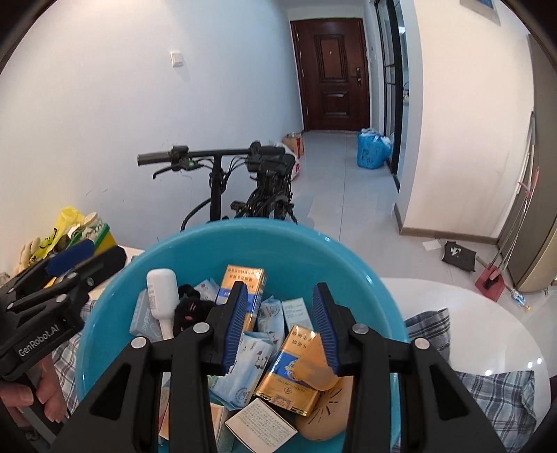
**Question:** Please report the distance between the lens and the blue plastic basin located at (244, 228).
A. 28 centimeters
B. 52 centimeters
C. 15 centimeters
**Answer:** A

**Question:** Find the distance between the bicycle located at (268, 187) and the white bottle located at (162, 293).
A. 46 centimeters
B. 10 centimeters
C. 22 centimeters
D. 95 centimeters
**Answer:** D

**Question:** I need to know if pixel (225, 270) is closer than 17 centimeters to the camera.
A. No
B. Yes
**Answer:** A

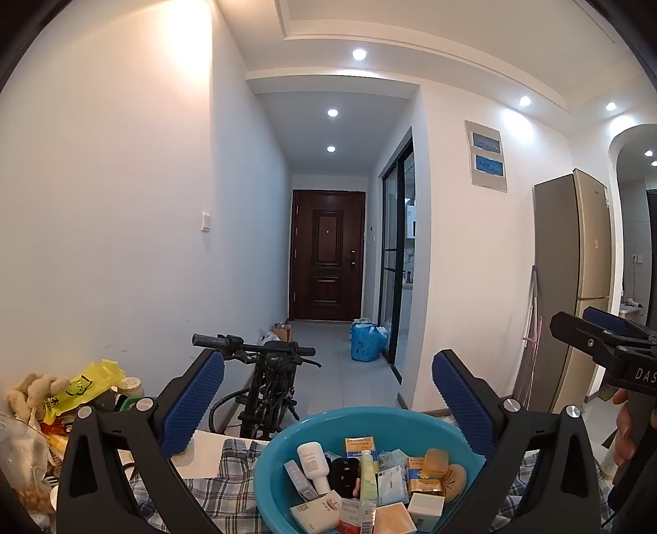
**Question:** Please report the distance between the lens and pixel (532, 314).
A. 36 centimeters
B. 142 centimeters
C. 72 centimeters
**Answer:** B

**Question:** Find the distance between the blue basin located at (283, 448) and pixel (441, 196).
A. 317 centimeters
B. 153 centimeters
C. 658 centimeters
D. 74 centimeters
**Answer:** B

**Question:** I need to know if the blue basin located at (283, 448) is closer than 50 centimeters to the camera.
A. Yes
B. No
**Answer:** A

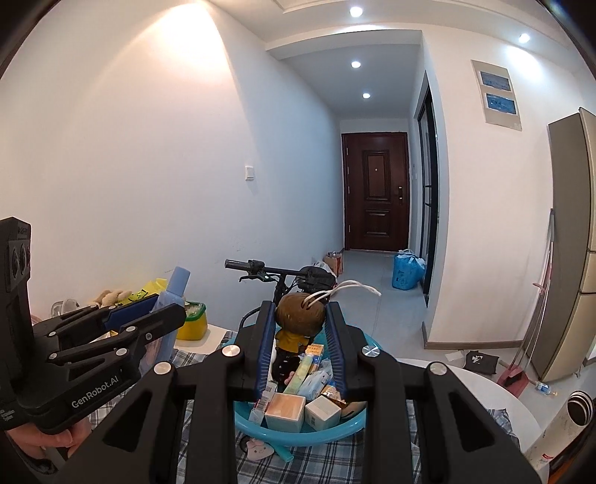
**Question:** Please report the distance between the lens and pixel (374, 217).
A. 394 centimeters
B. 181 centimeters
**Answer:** A

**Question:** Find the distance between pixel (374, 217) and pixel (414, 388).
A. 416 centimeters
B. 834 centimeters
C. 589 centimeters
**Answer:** A

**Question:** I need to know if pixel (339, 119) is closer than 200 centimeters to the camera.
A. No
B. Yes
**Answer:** A

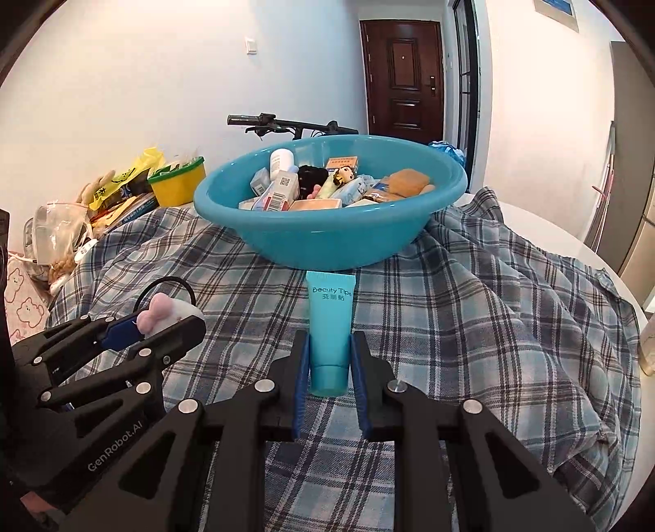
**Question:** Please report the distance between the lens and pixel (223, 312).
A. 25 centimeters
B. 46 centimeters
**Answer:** A

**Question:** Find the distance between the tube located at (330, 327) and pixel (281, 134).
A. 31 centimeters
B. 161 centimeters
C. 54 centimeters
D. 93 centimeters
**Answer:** B

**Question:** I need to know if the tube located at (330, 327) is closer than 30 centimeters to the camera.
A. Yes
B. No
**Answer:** A

